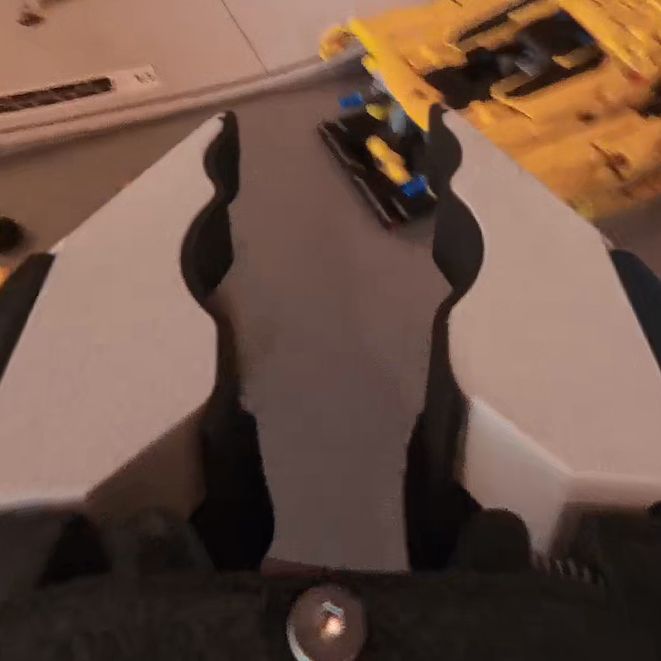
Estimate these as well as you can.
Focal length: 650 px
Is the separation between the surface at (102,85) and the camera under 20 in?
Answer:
yes
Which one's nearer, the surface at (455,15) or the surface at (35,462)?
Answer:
The surface at (35,462), it seems.
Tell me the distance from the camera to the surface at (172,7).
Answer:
It's about 11.7 in away.
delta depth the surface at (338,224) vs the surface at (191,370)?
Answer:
7.3 in.
